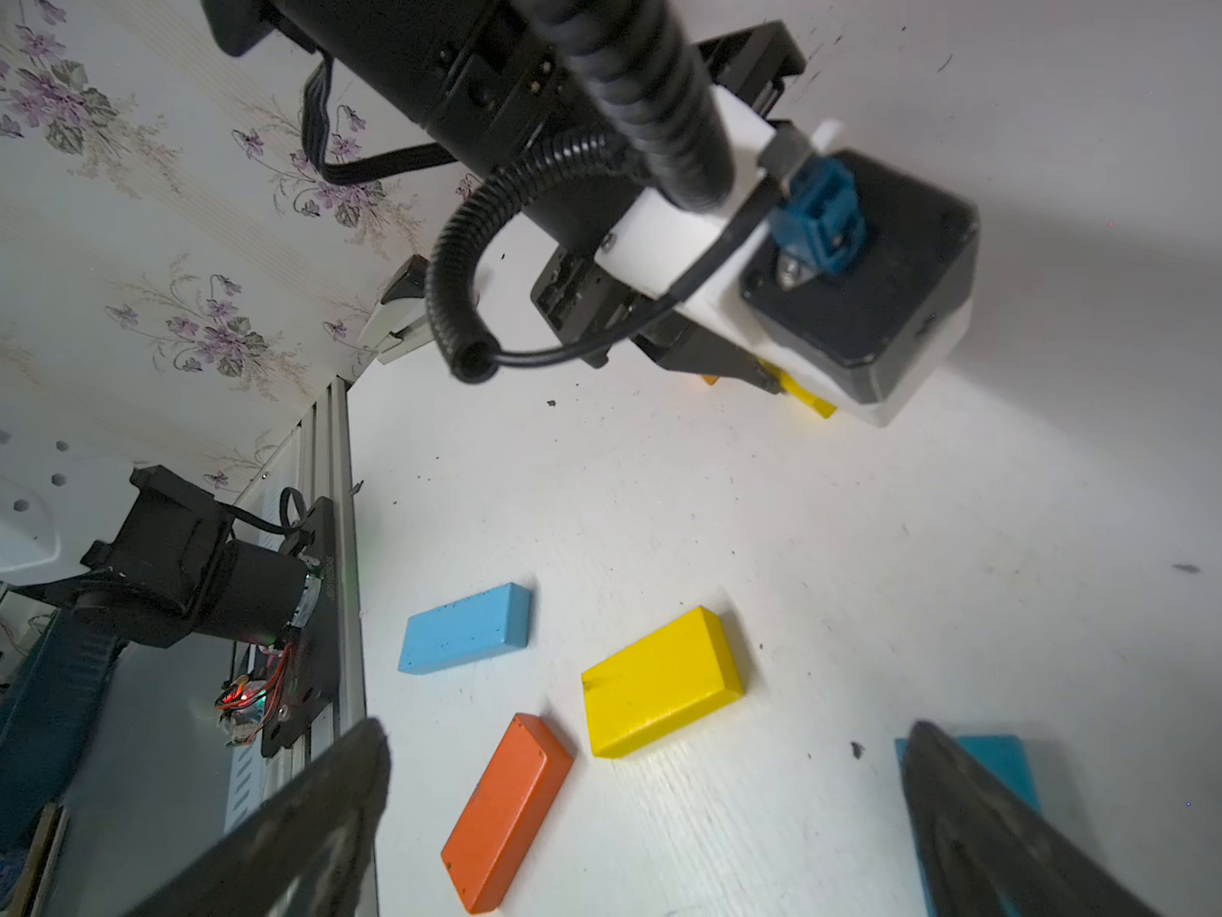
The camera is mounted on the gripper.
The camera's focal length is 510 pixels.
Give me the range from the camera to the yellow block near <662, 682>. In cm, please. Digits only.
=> 19.0
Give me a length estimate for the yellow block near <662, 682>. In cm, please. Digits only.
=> 6.2
